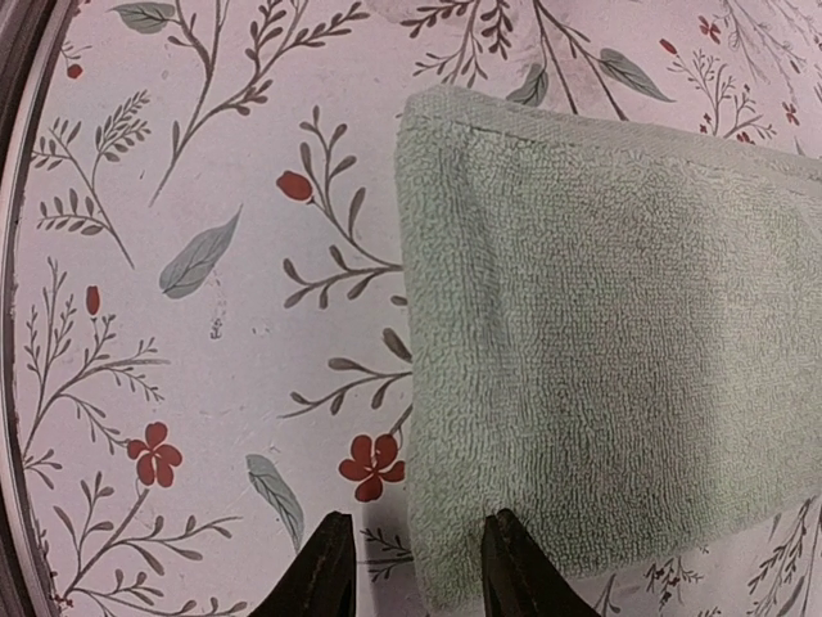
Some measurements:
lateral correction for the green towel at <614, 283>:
right
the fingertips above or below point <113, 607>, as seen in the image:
above
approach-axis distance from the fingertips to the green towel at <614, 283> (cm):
4.2
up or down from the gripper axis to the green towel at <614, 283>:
up
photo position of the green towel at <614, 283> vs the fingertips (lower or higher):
higher
